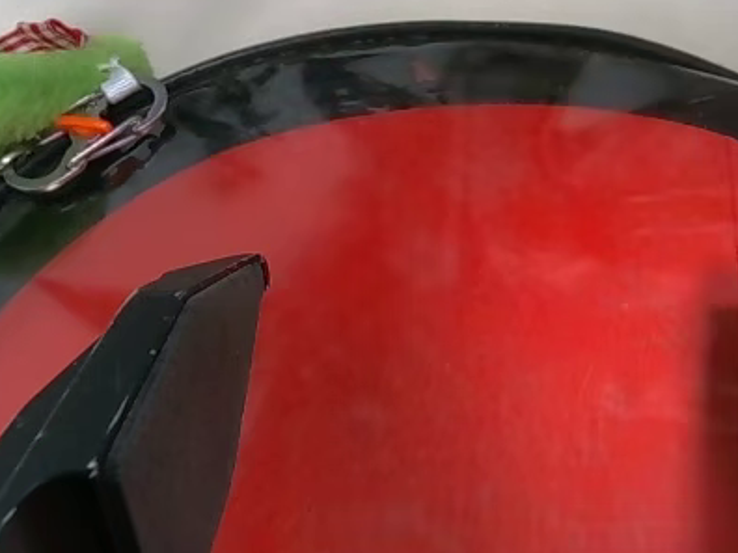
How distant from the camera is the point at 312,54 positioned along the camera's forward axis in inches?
6.26

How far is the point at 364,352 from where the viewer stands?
0.116 m

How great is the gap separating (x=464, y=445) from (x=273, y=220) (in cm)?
5.8

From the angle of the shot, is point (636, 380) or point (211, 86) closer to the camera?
point (636, 380)

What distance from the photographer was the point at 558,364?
10.7 cm

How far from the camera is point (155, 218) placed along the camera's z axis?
5.77 inches

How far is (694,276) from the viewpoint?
0.109 meters

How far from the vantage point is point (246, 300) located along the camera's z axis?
0.101m

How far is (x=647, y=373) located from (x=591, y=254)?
0.022m

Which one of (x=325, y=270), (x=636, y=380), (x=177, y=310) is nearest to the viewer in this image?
(x=177, y=310)

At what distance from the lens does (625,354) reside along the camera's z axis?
0.105 metres

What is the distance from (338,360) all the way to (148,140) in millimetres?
71

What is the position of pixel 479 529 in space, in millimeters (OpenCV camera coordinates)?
(14, 32, 96)

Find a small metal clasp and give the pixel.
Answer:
(81, 148)

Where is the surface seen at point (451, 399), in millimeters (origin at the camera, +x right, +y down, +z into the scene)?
(12, 18, 108)

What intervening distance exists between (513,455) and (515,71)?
0.261 ft

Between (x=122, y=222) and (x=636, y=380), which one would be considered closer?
(x=636, y=380)

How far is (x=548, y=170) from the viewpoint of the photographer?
0.128 metres
